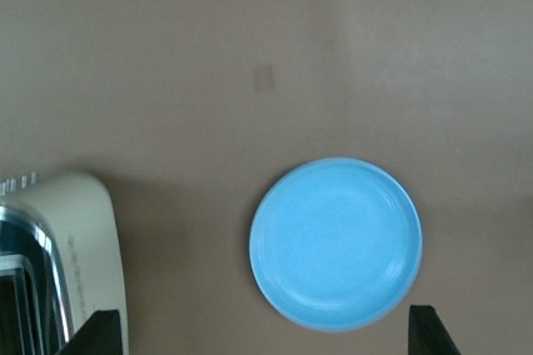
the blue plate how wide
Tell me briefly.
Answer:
About 0.20 m.
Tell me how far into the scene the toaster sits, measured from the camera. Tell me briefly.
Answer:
Roughly 0.36 m from the viewpoint.
